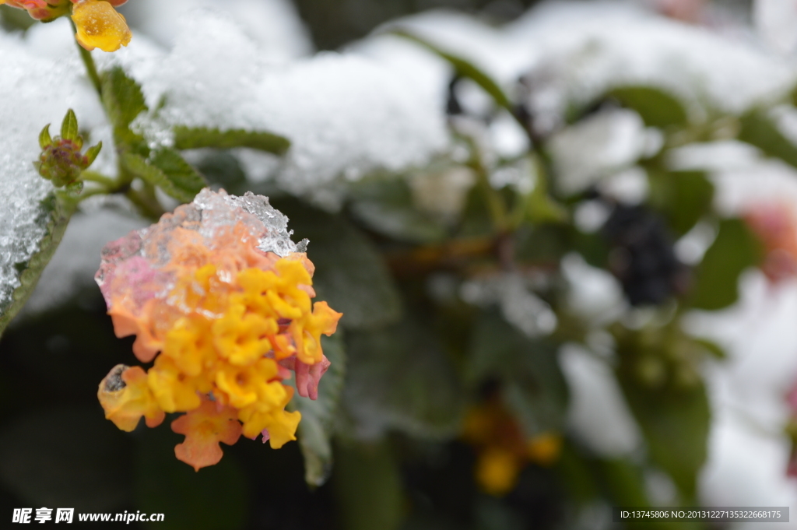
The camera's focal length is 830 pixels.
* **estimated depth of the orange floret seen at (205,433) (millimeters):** 98
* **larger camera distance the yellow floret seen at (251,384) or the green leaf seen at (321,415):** green leaf
